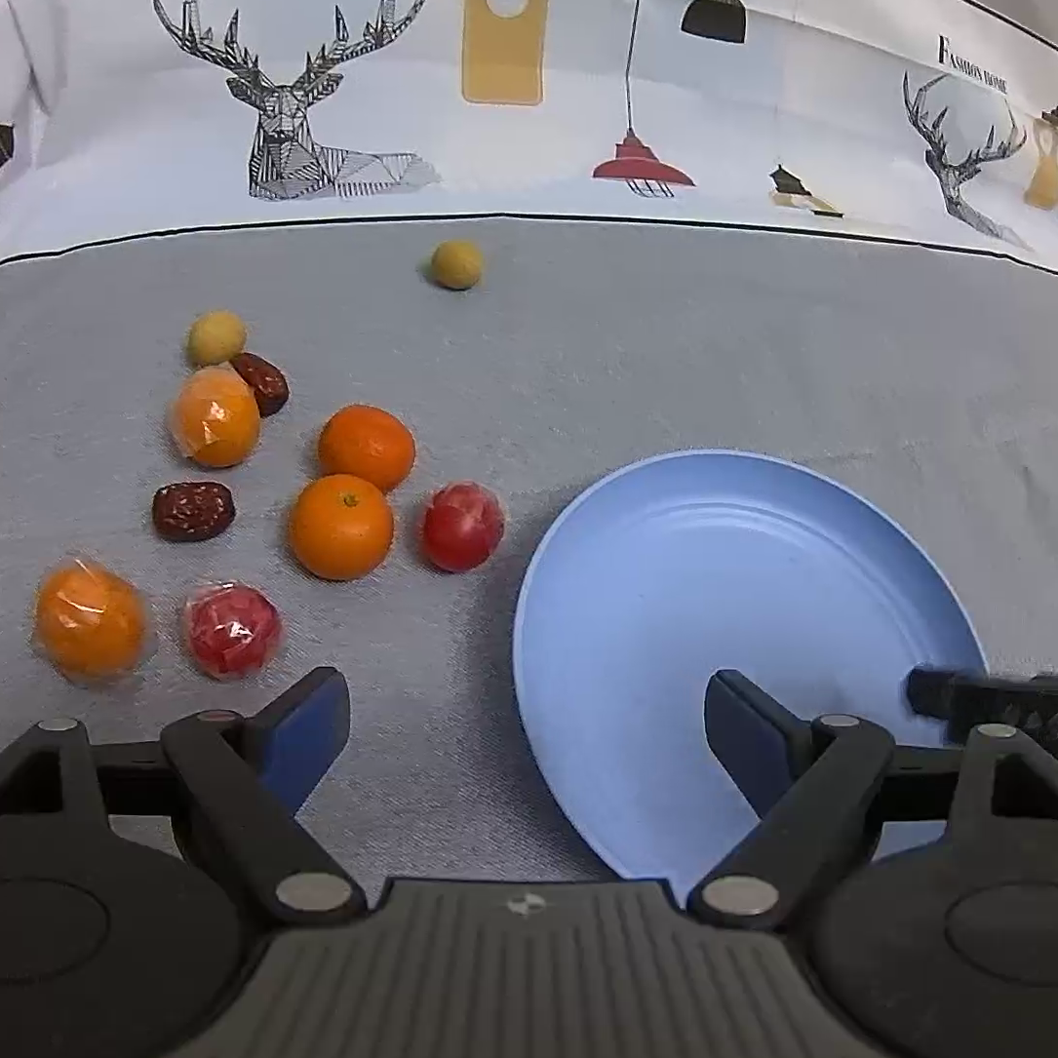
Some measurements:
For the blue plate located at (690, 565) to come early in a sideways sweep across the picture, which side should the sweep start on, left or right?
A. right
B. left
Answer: A
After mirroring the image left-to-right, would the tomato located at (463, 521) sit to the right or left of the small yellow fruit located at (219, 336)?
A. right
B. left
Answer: B
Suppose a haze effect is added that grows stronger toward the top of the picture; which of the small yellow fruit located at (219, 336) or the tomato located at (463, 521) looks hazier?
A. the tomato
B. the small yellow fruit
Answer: B
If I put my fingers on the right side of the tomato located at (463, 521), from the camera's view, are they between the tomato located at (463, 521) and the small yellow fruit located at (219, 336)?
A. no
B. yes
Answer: A
